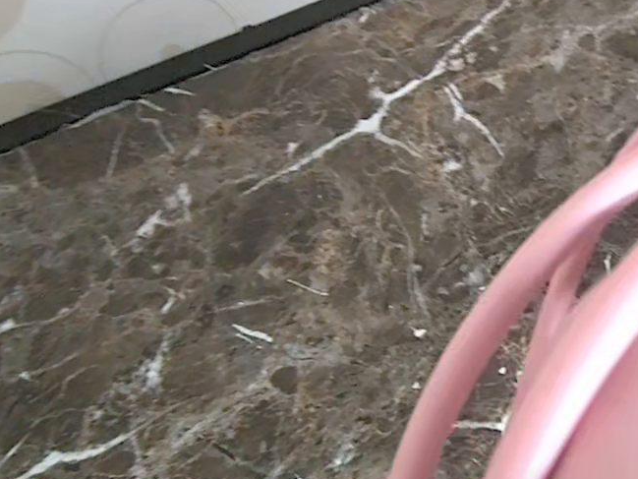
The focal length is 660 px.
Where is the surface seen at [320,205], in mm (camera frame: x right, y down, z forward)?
(5, -23, 461)

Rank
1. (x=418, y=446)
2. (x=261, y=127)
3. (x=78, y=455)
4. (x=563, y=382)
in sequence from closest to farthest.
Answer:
(x=563, y=382)
(x=418, y=446)
(x=78, y=455)
(x=261, y=127)

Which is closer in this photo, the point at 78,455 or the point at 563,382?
the point at 563,382

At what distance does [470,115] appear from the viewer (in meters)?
0.476

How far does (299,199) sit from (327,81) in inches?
3.69

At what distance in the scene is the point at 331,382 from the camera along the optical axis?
1.362 ft

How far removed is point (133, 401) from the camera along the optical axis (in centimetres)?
42.7

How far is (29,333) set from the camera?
45.0 centimetres

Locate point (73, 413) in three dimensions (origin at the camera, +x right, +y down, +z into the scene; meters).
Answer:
(-0.135, 0.092, 0.428)

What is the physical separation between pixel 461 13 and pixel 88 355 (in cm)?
34.9

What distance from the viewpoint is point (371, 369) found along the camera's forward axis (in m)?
0.415

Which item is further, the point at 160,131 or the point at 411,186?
the point at 160,131

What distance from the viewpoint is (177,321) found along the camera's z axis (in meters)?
0.443

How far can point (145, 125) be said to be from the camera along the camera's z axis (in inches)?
19.73

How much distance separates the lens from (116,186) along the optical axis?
484mm

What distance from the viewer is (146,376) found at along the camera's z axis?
431mm

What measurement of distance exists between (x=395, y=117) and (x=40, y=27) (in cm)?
24.6

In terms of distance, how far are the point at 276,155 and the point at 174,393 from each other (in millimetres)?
160

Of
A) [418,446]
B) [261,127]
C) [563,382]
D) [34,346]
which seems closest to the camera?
[563,382]

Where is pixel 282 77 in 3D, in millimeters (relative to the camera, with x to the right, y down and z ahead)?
(-23, -115, 506)

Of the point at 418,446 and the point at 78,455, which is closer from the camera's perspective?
the point at 418,446

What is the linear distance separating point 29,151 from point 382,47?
0.254m

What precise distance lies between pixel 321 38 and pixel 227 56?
0.073 m
